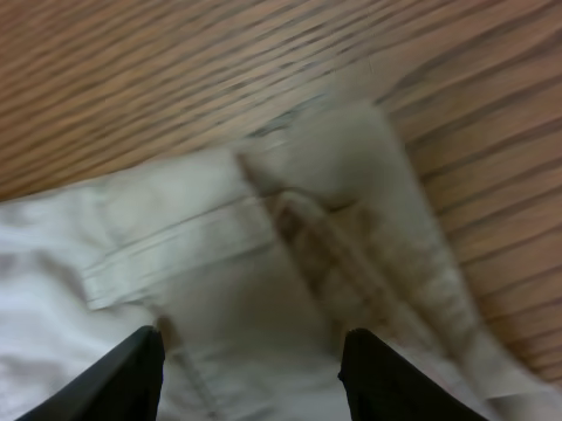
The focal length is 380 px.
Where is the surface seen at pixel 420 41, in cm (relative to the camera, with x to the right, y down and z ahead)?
(4.2, -5.2, 11.9)

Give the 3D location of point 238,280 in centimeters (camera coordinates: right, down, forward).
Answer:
(-1.5, 2.4, 13.0)

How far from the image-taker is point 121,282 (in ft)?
0.442

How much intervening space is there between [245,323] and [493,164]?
0.095 m

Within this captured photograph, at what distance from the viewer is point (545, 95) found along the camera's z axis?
0.385 feet

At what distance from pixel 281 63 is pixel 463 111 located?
2.29 inches

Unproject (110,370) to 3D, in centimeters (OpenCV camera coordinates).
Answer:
(-3.1, 2.9, 6.6)

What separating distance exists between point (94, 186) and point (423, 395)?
0.395ft

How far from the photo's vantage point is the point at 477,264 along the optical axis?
12.5cm

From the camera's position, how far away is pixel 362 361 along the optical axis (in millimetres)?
84

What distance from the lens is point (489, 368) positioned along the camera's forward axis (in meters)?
0.126

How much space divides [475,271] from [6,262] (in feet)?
0.552

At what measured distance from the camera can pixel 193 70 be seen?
0.126m

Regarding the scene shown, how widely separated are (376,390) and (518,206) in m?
0.079

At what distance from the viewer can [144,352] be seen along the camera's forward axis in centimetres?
8.1

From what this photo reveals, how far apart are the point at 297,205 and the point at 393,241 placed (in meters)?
0.034

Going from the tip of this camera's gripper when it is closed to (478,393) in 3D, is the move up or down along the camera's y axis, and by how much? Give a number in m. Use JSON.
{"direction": "down", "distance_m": 0.025}

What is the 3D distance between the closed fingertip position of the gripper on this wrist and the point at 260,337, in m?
0.038

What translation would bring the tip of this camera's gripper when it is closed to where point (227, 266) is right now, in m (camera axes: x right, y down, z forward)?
(-0.011, -0.015, 0.036)

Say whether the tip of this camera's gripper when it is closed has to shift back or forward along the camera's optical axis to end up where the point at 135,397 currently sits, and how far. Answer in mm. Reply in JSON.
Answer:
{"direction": "back", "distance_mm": 18}

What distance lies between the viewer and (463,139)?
0.396 feet

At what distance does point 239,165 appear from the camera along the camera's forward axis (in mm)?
128
